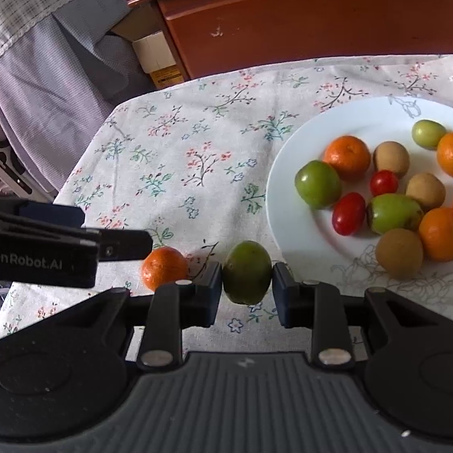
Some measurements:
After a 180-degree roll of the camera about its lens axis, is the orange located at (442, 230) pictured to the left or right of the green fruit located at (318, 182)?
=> left
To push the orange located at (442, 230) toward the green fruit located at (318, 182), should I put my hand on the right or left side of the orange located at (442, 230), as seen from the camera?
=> right
